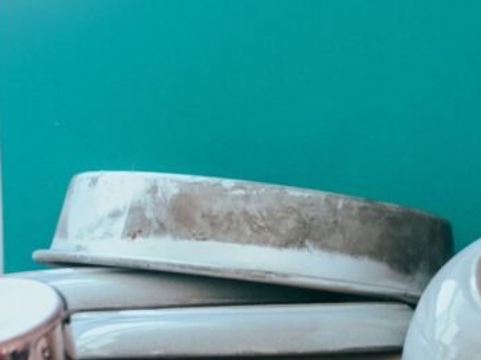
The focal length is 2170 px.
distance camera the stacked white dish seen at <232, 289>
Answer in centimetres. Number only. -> 117.8
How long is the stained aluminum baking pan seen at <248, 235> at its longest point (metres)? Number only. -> 0.204
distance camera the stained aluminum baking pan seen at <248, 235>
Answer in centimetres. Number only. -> 114.0
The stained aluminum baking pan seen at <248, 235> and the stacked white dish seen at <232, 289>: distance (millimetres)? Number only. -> 49
